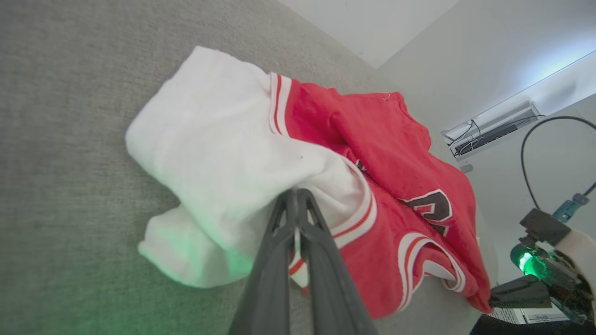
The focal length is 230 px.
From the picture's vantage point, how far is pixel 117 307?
0.262ft

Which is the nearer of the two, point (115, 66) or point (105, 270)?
point (105, 270)

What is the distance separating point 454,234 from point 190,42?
0.975 ft

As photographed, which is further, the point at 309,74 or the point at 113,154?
the point at 309,74

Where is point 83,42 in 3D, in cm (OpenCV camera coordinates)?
(-10.6, -6.0, 11.1)

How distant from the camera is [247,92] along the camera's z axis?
0.14m

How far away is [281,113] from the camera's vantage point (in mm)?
149

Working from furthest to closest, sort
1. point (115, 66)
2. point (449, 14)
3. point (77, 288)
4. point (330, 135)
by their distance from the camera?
point (449, 14) → point (330, 135) → point (115, 66) → point (77, 288)

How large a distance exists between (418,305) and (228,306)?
18.2cm

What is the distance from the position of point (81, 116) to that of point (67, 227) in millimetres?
47

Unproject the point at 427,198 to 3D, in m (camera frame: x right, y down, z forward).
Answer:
(0.129, 0.037, 0.218)

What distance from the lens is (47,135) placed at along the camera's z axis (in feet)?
0.28

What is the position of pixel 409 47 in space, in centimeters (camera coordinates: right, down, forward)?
(36.8, -35.9, 71.5)

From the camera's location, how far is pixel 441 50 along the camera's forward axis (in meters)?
0.76

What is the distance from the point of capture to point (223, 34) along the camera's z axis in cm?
18.2

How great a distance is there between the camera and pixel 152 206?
97 mm

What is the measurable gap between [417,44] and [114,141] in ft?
2.79

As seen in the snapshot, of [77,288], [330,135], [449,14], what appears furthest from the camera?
[449,14]

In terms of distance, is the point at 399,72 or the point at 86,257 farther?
the point at 399,72

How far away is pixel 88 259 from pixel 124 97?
7.4 centimetres

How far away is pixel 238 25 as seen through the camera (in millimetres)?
202

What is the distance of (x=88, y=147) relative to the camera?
92 mm

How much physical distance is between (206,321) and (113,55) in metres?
0.14
